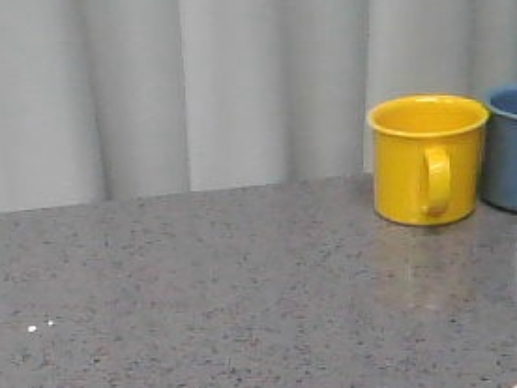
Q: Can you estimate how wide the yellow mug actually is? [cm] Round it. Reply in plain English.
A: 7 cm or so.
